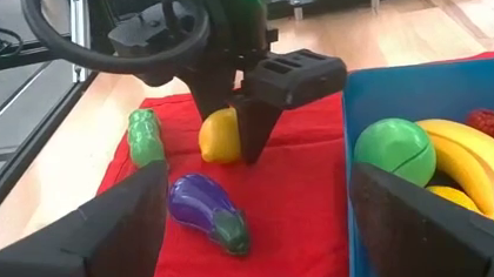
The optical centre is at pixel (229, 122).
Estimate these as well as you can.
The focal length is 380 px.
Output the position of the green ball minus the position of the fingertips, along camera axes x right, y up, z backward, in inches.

3.5, 0.0, -4.7

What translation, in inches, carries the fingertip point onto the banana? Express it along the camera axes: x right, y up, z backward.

5.5, -0.3, -4.4

